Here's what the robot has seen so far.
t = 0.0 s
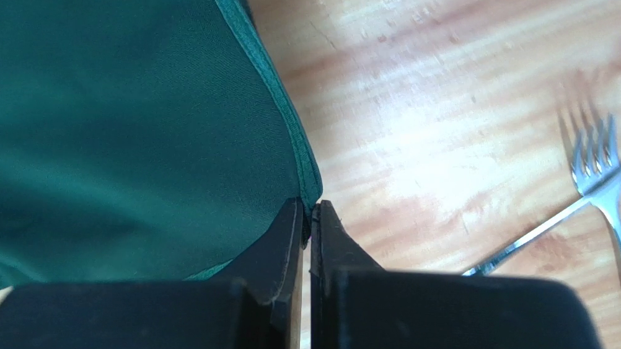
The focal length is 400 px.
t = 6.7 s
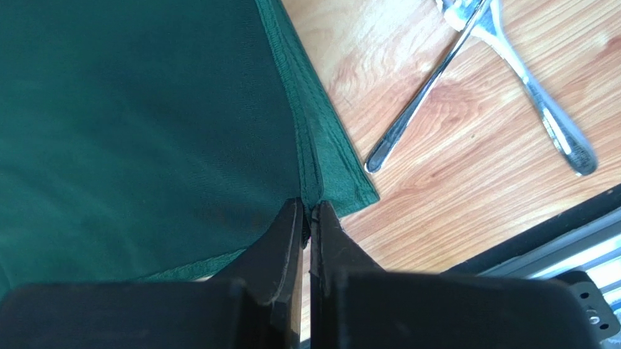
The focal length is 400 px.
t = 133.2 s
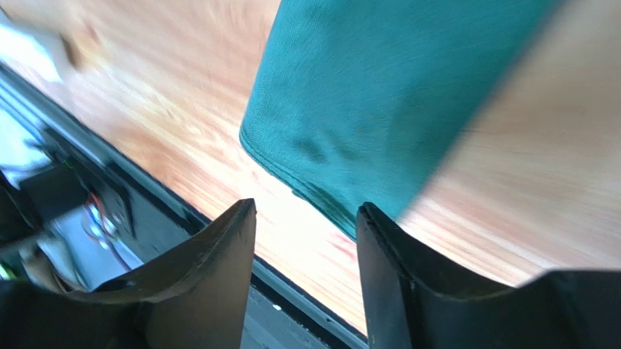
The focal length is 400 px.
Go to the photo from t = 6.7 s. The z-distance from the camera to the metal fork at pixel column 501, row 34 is 18.9 cm.
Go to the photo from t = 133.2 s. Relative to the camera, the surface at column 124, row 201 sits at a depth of 41.2 cm.
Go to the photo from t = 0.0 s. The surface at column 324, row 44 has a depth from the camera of 19.3 cm.
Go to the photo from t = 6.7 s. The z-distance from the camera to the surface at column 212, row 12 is 17.9 cm.
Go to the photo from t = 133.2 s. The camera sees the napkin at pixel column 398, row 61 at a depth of 15.0 cm.
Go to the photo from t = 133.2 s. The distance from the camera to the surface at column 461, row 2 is 12.7 cm.
